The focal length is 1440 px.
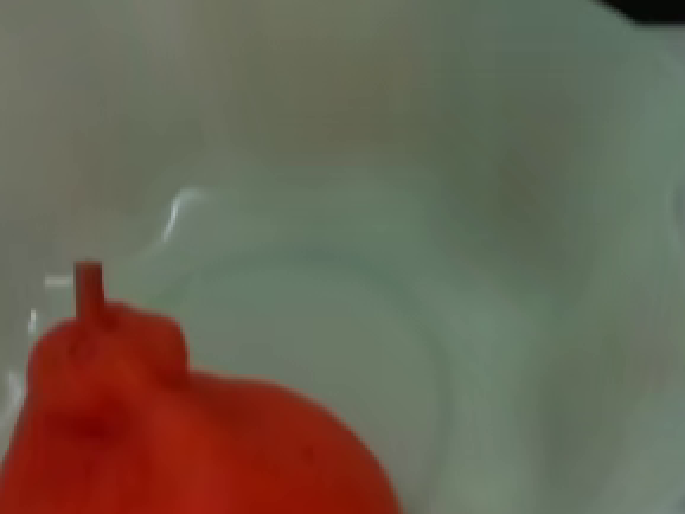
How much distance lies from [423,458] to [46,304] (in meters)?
0.106

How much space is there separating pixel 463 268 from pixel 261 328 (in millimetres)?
49

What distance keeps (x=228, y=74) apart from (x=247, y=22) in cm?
1.4

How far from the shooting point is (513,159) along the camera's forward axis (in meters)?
0.308

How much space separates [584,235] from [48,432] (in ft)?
0.361

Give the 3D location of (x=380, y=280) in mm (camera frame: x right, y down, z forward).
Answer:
(9, 5, 331)

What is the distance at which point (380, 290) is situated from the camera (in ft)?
1.081

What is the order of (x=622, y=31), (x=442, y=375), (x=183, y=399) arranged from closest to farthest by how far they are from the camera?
1. (x=183, y=399)
2. (x=622, y=31)
3. (x=442, y=375)

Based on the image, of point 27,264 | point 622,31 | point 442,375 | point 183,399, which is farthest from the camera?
point 27,264

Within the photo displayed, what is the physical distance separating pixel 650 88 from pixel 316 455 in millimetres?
94

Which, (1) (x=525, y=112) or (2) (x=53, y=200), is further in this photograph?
(2) (x=53, y=200)

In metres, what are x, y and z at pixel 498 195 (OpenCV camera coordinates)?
(0.034, -0.014, 0.315)

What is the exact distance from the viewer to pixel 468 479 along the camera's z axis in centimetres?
29.8

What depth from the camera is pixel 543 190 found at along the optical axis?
302mm

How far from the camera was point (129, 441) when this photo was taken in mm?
246

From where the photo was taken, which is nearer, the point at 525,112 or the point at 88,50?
the point at 525,112

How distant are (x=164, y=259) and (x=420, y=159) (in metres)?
0.070

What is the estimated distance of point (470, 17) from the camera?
307mm

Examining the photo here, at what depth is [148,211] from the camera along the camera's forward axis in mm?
357

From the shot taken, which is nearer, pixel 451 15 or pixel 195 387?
pixel 195 387

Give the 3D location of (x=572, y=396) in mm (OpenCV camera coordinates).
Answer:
(45, 28, 285)

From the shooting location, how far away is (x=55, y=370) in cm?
25.8

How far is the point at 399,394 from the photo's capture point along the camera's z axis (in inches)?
12.36
